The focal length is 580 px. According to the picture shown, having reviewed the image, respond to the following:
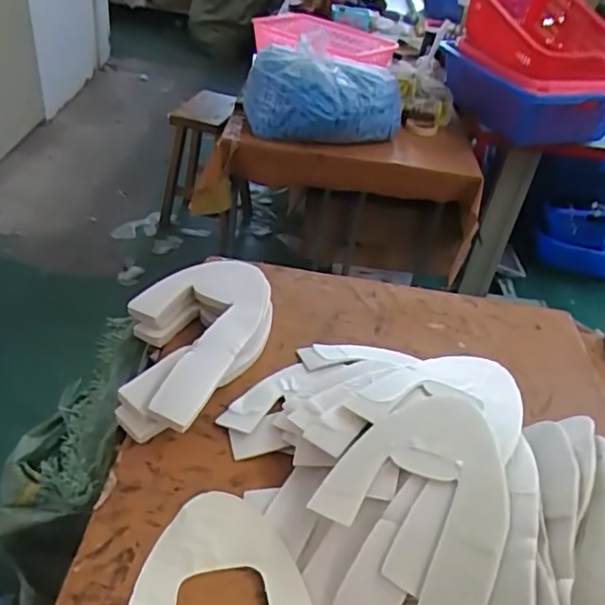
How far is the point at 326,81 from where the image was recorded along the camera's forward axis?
1283 mm

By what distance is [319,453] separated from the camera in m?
0.687

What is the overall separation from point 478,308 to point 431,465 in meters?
0.464

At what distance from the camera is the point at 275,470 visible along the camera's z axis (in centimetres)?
70.3

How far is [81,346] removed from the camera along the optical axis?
172.3 cm

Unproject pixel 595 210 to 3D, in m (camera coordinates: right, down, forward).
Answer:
(1.020, -0.320, 2.017)

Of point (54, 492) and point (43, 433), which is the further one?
point (43, 433)

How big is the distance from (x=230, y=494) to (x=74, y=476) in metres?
0.194

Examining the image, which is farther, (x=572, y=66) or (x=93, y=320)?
(x=93, y=320)

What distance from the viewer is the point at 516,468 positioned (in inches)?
23.49

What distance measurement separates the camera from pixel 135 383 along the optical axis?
0.737m

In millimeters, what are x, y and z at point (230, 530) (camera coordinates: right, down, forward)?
(-79, 252, 639)

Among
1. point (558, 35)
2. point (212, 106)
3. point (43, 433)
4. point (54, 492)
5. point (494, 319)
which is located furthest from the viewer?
point (212, 106)

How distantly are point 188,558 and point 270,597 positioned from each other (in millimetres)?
96

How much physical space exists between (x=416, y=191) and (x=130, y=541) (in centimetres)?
106.5

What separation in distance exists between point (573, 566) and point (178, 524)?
1.307ft

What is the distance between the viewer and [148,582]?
1.930 ft

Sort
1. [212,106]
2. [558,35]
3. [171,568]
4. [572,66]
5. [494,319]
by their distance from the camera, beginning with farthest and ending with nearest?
[212,106]
[558,35]
[572,66]
[494,319]
[171,568]

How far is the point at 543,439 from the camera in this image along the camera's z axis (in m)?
0.666

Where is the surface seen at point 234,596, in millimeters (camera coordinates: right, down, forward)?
(-70, 301, 593)

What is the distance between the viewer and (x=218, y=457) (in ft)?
2.362

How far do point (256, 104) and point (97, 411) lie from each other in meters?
0.852

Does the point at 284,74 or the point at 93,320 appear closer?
the point at 284,74
